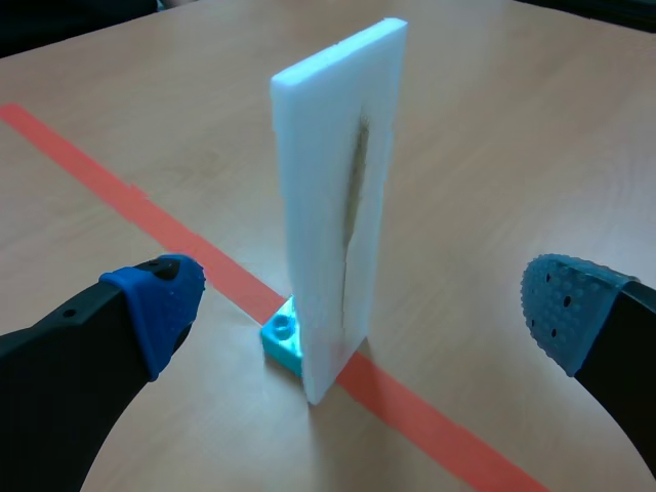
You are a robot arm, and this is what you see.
Can you tell how far the spot at x=543, y=409 is from the camera? No need to be exact. -> Approximately 180 millimeters
Can you tell how far the small blue brick at x=284, y=336 is from the camera? No need to be exact. -> Approximately 179 millimeters
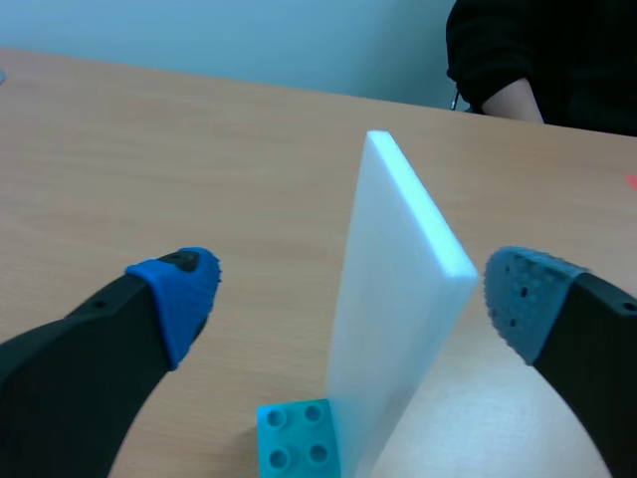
Can you tell how far the spot at x=263, y=123 is from the camera? No need to be exact. -> Approximately 389 millimeters
Can you tell how far the spot at x=42, y=76 is from the camera? No need to be exact. -> Approximately 419 millimeters
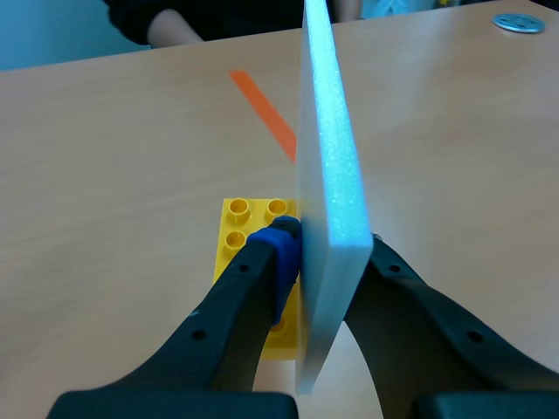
Can you tell how far the yellow studded brick at x=238, y=228 is from the camera? No need to be exact. -> Approximately 165 millimeters
Can you tell how far the spot at x=13, y=175 is from the camera? No need to be exact. -> Approximately 274 millimeters
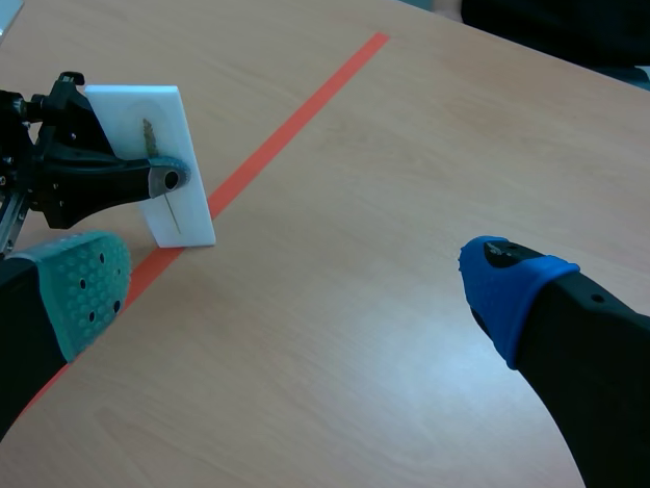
Can you tell how far the spot at x=21, y=122 is from the camera? No need to be exact. -> Approximately 216 millimeters
Can you tell how far the leaf at x=151, y=135 is from the camera? No need to be exact. -> Approximately 248 millimeters
